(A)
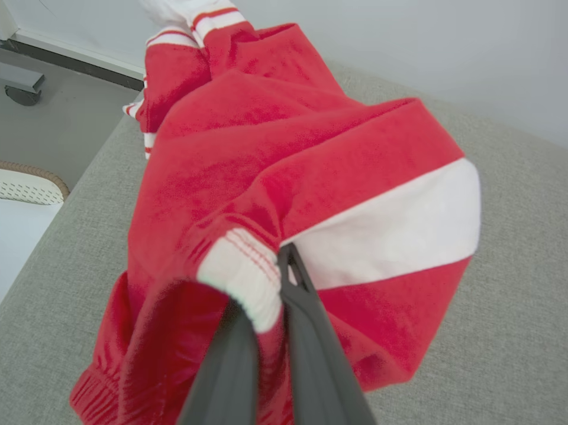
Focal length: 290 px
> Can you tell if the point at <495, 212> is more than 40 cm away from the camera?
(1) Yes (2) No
(2)
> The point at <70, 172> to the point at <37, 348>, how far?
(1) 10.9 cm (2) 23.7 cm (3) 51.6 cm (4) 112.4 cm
(3)
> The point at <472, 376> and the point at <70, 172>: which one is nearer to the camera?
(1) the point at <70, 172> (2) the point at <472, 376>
(2)
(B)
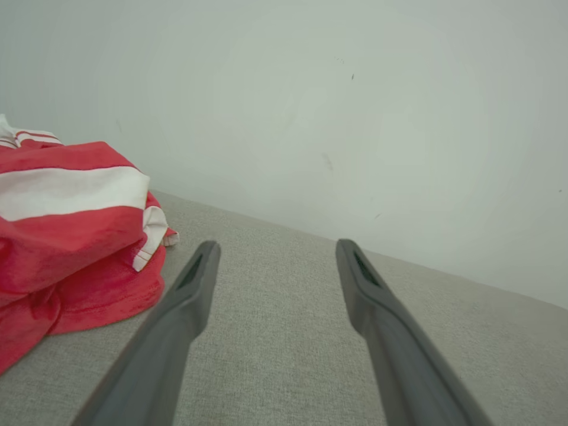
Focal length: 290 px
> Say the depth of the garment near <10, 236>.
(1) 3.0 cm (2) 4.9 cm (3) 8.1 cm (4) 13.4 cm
(4)
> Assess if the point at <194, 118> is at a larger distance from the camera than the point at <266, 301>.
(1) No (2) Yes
(2)
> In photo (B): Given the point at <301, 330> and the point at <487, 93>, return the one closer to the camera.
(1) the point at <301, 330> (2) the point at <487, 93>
(1)
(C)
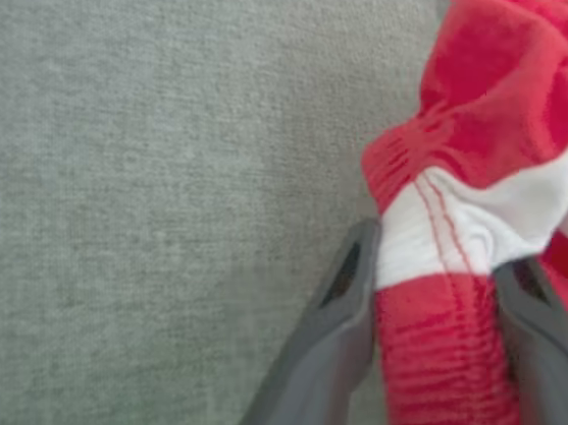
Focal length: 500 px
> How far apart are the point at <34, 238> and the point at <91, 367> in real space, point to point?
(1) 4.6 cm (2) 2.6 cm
(2)
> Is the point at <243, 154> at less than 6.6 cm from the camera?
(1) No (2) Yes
(1)
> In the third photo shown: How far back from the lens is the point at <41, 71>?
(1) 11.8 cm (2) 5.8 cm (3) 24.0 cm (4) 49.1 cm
(1)
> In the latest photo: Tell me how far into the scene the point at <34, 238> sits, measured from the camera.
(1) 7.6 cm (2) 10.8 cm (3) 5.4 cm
(2)
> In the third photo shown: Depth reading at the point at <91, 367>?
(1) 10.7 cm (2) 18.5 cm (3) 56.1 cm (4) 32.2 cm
(1)
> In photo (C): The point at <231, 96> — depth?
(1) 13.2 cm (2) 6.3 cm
(1)
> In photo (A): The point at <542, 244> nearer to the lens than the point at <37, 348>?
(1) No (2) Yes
(1)
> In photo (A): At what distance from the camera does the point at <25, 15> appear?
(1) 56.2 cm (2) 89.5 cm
(1)
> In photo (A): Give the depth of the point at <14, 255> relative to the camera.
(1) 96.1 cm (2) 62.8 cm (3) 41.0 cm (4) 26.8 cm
(3)
